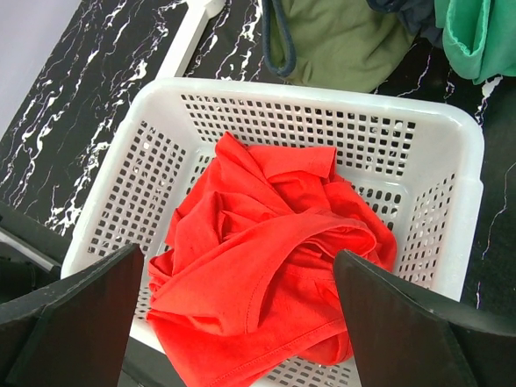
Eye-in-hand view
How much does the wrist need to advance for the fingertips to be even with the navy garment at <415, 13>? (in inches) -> 12.4 inches
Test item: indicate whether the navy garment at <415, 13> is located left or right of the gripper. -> Right
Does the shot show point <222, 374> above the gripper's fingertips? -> No
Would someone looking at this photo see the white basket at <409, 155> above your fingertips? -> Yes
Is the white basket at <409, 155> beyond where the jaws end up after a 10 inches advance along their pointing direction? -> No
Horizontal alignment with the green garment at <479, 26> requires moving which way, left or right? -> Right
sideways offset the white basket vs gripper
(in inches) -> 6.5 inches right
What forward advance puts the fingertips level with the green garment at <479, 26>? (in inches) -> 7.0 inches
